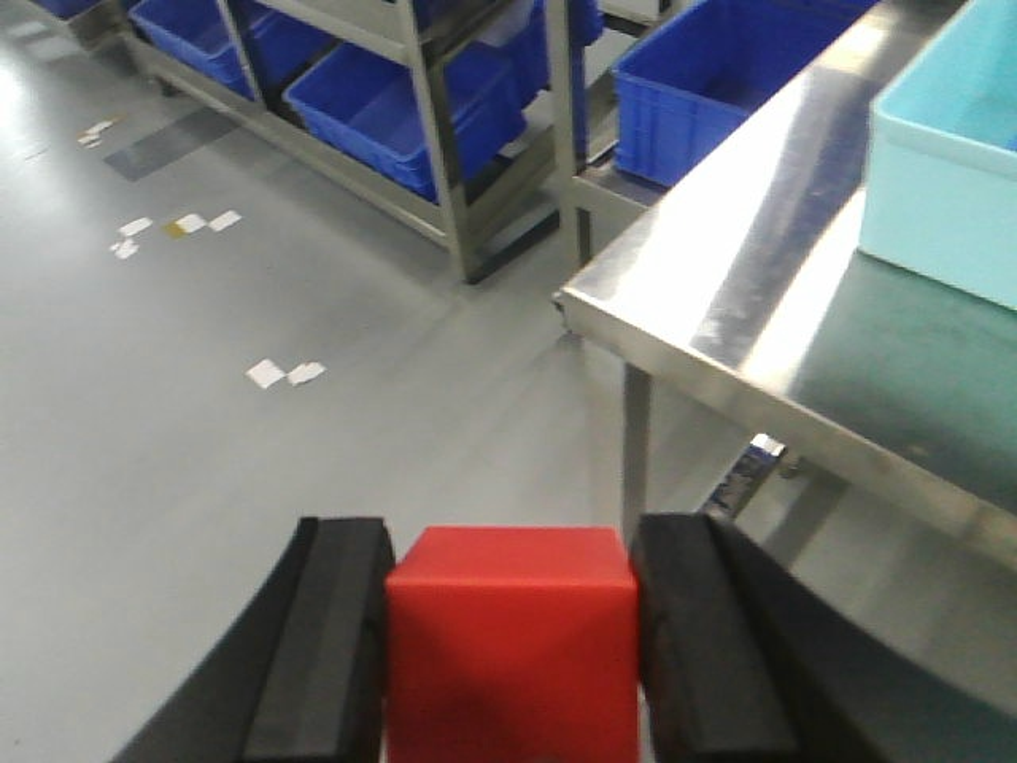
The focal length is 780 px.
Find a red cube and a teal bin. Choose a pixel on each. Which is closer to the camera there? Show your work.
Red cube: pixel (514, 666), depth ~ 10.5 cm
Teal bin: pixel (941, 202), depth ~ 40.9 cm
Depths: 10.5 < 40.9
Answer: red cube
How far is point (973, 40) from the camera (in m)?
0.512
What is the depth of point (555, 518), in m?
1.232
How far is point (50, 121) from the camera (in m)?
2.128
